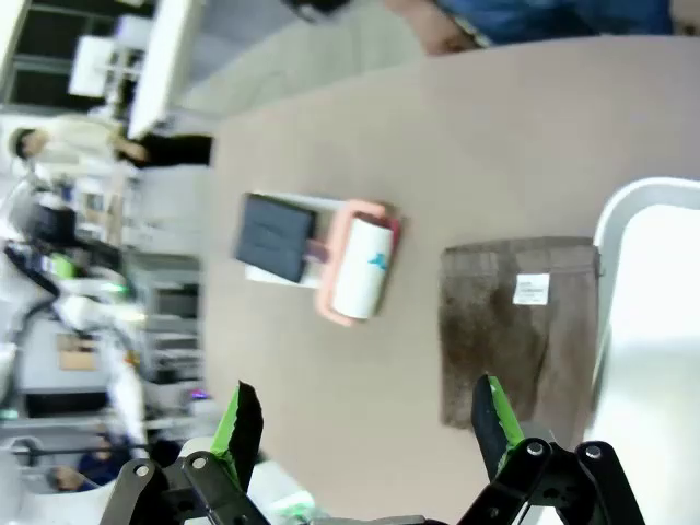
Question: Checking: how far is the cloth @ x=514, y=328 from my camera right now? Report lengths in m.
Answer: I'd say 0.307 m.

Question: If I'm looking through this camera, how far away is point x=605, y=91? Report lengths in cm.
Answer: Somewhere near 24.5 cm.

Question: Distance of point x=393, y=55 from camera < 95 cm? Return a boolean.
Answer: false

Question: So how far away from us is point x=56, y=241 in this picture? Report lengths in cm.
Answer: It's 45.8 cm away.

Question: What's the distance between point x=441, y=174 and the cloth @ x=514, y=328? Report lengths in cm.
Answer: 16.1 cm or so.

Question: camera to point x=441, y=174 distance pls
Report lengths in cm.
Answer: Estimated at 37.1 cm.

